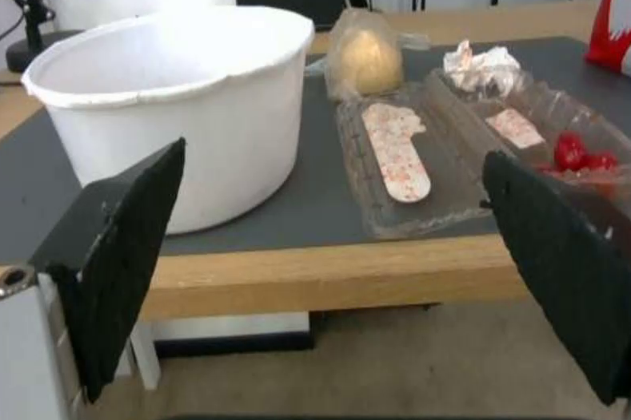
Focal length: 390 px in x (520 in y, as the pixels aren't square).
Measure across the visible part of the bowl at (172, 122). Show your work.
True size ≈ 18.1 cm
Edge pixels: (63, 145), (302, 95)
Size in pixels = sqrt((302 - 63)^2 + (145 - 95)^2) = 244 px
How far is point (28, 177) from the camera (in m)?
0.38
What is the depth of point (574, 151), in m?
0.30
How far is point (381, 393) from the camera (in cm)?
107.6
